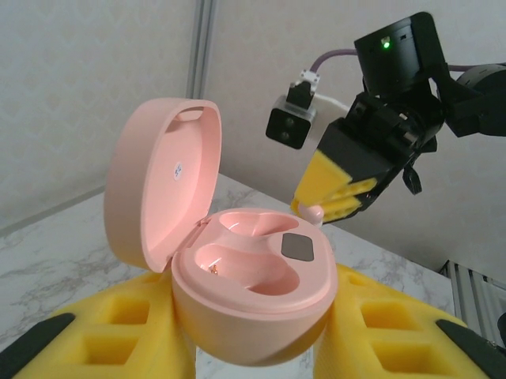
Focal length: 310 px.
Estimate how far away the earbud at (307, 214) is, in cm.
22.3
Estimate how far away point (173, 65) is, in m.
0.734
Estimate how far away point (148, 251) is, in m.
0.071
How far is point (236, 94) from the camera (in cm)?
79.9
